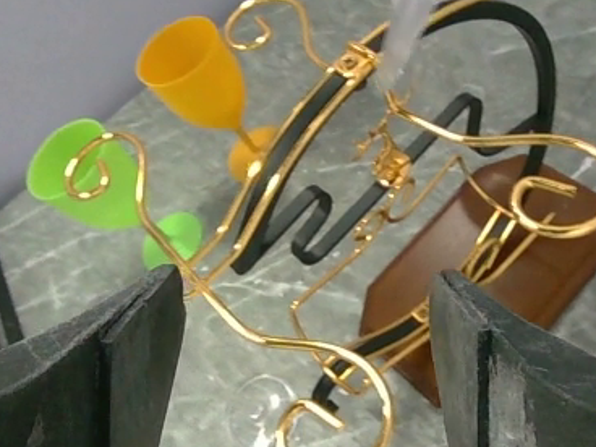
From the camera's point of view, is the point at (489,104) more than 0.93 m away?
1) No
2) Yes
1) No
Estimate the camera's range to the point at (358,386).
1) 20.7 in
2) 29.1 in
1) 20.7 in
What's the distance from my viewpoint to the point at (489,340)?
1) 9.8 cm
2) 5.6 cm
1) 9.8 cm
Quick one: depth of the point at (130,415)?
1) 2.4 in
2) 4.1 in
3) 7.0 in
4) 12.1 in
2) 4.1 in
